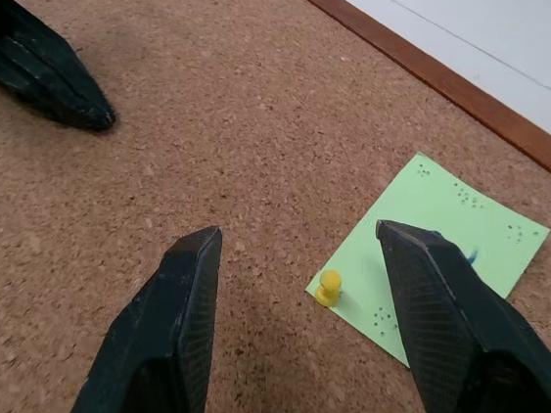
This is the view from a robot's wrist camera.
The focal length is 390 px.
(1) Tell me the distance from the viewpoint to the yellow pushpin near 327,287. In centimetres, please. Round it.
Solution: The camera is 12 centimetres from the yellow pushpin near 327,287.
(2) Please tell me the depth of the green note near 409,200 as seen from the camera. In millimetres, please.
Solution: Around 150 millimetres.
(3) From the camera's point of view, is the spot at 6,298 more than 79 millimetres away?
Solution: Yep
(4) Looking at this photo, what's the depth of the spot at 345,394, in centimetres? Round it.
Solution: About 11 centimetres.
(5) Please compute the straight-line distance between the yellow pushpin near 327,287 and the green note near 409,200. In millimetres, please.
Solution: Close to 56 millimetres.
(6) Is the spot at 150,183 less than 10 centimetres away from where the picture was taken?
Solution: Nope
